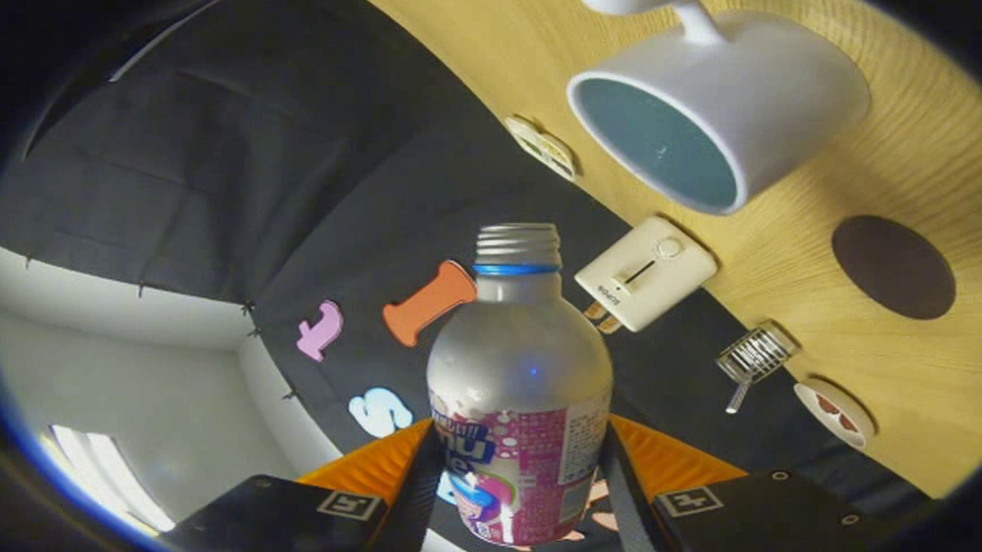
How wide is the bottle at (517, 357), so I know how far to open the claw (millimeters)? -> Approx. 58 mm
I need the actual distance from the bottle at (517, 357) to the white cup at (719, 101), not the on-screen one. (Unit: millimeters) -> Approx. 96 mm
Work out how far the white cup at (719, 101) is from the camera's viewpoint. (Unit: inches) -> Approx. 2.7 in
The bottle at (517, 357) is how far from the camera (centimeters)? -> Approx. 10.2 cm
